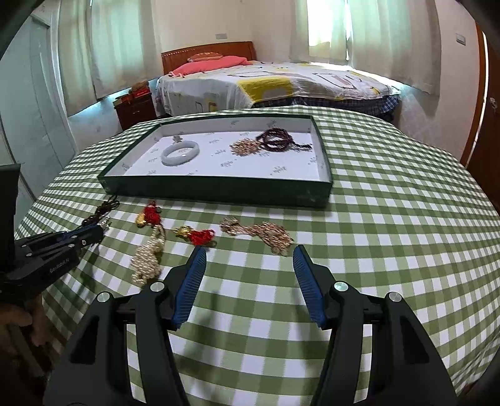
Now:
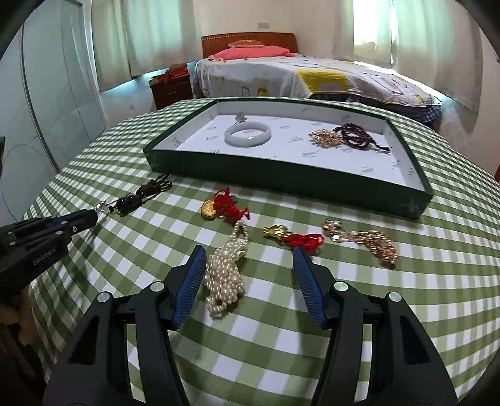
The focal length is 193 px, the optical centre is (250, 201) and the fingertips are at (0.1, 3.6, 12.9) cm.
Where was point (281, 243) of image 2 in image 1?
[186, 239]
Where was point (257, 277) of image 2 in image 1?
[168, 265]
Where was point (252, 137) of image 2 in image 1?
[183, 155]
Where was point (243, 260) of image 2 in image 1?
[160, 254]
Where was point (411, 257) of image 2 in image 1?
[310, 244]
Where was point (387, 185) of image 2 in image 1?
[285, 182]
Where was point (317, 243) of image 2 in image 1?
[209, 236]
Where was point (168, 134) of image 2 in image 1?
[118, 160]
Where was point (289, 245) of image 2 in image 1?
[192, 240]
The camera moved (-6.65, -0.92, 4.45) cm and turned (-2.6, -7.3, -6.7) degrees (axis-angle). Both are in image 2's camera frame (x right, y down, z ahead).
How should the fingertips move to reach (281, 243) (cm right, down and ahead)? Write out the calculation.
Same point in image 1: (186, 239)
Lens distortion: small
Without the rotation = (186, 239) rotated by (2.6, 7.3, 6.7) degrees = (209, 223)
Shift in x = 209 − 281 = -72 px
Pixels from centre = 209 − 250 = -41 px
Depth = (focal length × move right − pixels from centre × move ahead) ÷ shift = (193 × (-6.65) − (-41) × 4.45) ÷ (-72) = (-1283.45 − (-182.45)) ÷ (-72) = -1101 ÷ (-72) = 15.3 cm
Right of the camera = (x − centre x) × depth ÷ focal length = (281 − 250) × 15.3 ÷ 193 = 2.5 cm
Down from the camera = (y − centre y) × depth ÷ focal length = (243 − 201) × 15.3 ÷ 193 = 3.3 cm
From the fingertips = (right, down, depth) − fingertips = (2.5, 3.3, 15.3) − (0.1, 3.6, 12.9) = (2.4, -0.3, 2.4) cm
Between the fingers? no
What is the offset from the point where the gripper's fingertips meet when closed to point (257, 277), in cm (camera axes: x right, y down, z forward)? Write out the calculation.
Same point in image 1: (168, 265)
Lens distortion: too large to triangulate
Depth ≈ 12.7 cm
Right of the camera ≈ 0.5 cm
Down from the camera ≈ 5.3 cm
From the fingertips = (right, down, depth) − fingertips = (0.5, 5.3, 12.7) − (0.1, 3.6, 12.9) = (0.4, 1.7, -0.2) cm
Between the fingers? maybe
